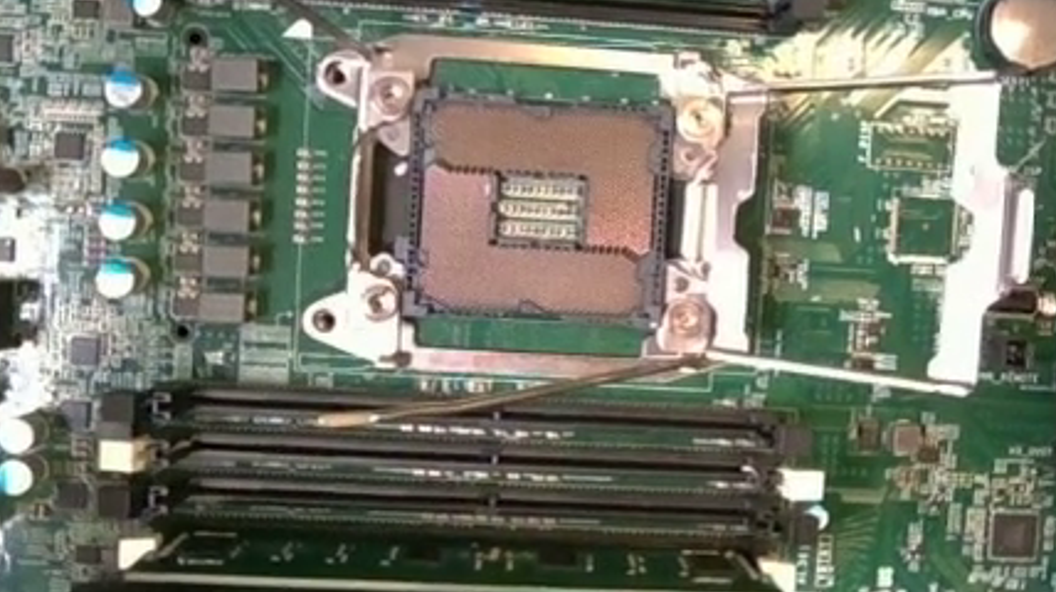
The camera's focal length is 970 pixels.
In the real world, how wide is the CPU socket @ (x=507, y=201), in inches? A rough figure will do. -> 3 inches
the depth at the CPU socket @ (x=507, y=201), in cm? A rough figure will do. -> 22 centimeters
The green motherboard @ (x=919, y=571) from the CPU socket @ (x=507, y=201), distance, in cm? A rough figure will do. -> 13 centimeters
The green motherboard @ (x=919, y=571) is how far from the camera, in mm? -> 236 millimeters
